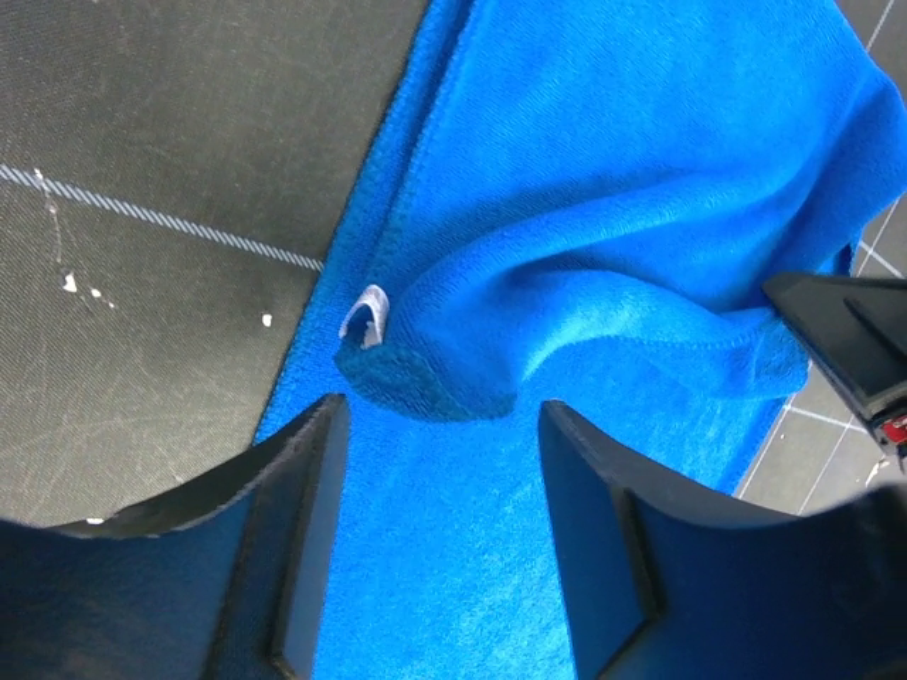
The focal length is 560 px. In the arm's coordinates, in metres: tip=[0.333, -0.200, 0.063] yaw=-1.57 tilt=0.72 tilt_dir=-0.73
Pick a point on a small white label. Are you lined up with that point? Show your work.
Small white label: at (373, 298)
Where the gripper would land if lowered straight down: (442, 411)
Error right in the image ~ -0.008 m
Error up in the image ~ 0.026 m
Image right, in the arm's axes = (cos(yaw), sin(yaw)) = (cos(-1.57), sin(-1.57)) = (0.001, -1.000)
Image up, in the arm's axes = (-sin(yaw), cos(yaw)) = (1.000, 0.001)
Move = error right * image right + error up * image up = -0.008 * (0.001, -1.000) + 0.026 * (1.000, 0.001) = (0.026, 0.008) m
Goal = tip + move = (0.333, -0.200) + (0.026, 0.008) = (0.359, -0.192) m
Length of the move = sqrt(0.026**2 + 0.008**2) = 0.027 m
Lined up (within 0.02 m)? 0.027 >= 0.02, so no
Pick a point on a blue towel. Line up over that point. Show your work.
Blue towel: at (590, 177)
Where the gripper would land if lowered straight down: (442, 411)
Error right in the image ~ 0.084 m
Error up in the image ~ 0.055 m
Image right, in the arm's axes = (cos(yaw), sin(yaw)) = (cos(-1.57), sin(-1.57)) = (0.001, -1.000)
Image up, in the arm's axes = (-sin(yaw), cos(yaw)) = (1.000, 0.001)
Move = error right * image right + error up * image up = 0.084 * (0.001, -1.000) + 0.055 * (1.000, 0.001) = (0.055, -0.084) m
Goal = tip + move = (0.333, -0.200) + (0.055, -0.084) = (0.388, -0.284) m
Length of the move = sqrt(0.055**2 + (-0.084)**2) = 0.100 m
Already lined up (within 0.02 m)? 0.100 >= 0.02, so no
